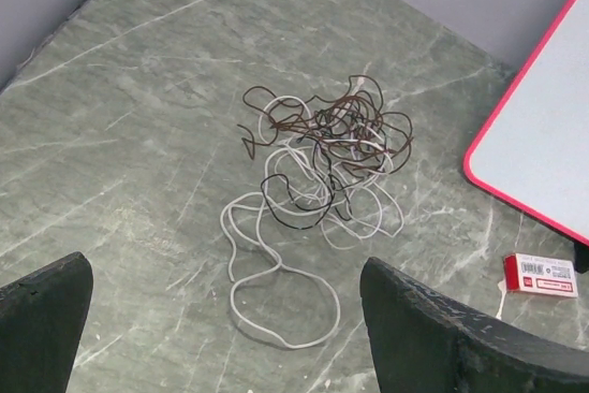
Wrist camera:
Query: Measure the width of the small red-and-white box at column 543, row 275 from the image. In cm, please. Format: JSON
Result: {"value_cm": 3.6}
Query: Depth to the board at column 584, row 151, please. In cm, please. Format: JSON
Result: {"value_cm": 45.3}
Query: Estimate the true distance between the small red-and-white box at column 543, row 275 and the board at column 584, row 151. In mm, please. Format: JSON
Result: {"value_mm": 129}
